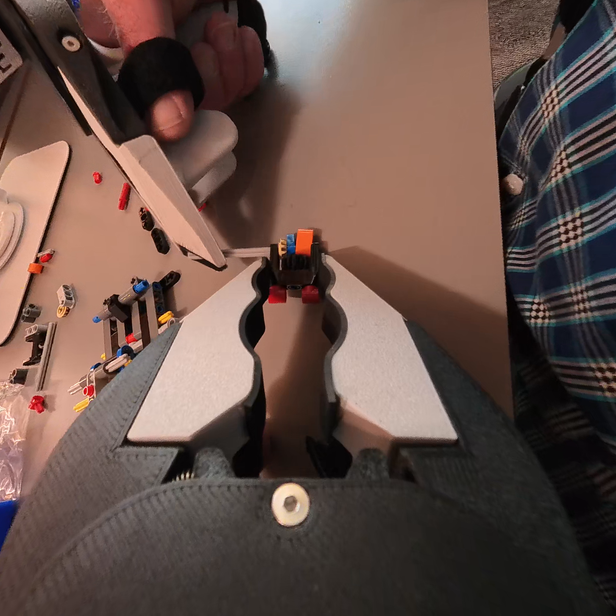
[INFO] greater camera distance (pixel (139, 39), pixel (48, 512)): pixel (139, 39)
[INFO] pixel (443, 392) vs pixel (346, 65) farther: pixel (346, 65)
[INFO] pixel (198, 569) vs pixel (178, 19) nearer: pixel (198, 569)
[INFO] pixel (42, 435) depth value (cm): 23
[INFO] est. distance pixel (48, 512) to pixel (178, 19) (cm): 20
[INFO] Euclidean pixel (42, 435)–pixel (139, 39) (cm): 27
